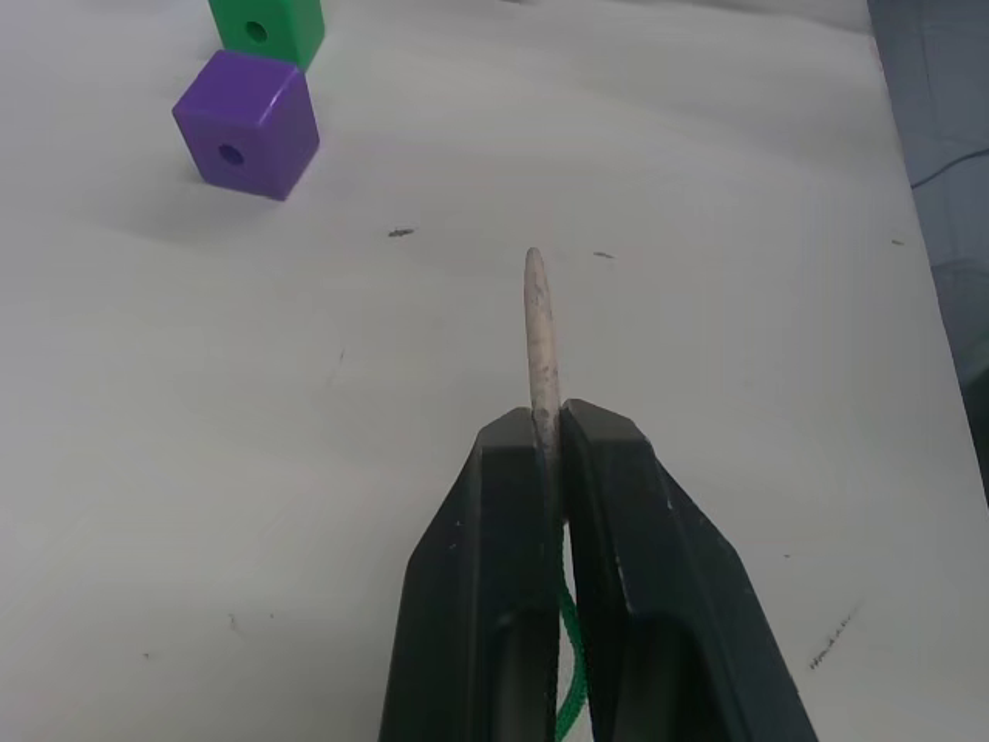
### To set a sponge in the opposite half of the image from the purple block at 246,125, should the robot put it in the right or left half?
right

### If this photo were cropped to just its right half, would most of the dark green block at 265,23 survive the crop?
no

